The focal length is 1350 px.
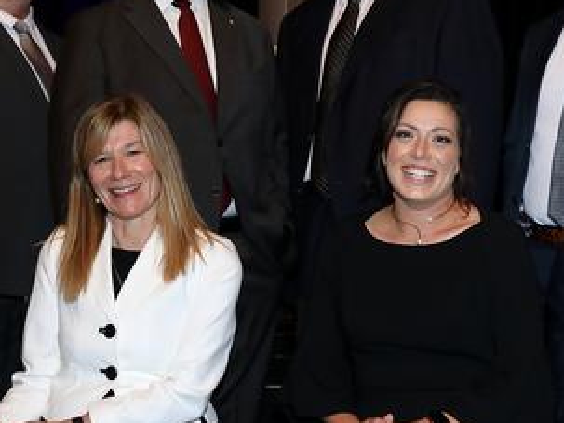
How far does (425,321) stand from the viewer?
3.13 metres

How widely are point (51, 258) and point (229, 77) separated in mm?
848

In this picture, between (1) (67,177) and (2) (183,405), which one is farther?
(1) (67,177)

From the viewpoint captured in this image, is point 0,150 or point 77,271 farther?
point 0,150

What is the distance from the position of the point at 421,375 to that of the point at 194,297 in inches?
21.9

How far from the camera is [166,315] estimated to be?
3.12 metres

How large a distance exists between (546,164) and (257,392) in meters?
1.02

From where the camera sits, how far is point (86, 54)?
3734mm

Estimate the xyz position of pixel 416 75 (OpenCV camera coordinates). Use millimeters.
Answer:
(367, -372, 3678)

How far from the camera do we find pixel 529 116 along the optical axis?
151 inches

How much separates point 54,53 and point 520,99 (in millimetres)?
1487

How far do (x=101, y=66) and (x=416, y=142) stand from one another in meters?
1.01

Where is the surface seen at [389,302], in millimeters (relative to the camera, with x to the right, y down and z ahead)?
(254, 214, 3171)

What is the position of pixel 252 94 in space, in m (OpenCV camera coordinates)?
(-0.08, -0.33, 3.79)

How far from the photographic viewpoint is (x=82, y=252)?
319cm

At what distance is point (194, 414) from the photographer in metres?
3.10

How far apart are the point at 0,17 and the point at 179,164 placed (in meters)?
1.16

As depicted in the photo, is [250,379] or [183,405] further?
[250,379]

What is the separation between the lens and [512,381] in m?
3.09

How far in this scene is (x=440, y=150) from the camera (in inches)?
125

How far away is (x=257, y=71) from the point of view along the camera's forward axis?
151 inches
